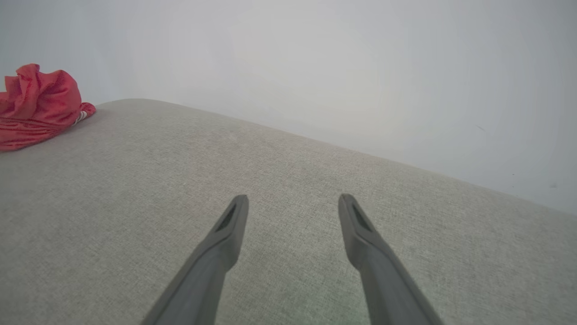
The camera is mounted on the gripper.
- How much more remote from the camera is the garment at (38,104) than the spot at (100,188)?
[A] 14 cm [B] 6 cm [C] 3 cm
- [B]
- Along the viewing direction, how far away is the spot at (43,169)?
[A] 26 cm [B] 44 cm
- [A]
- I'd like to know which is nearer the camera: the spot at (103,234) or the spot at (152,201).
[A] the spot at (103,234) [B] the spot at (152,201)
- [A]
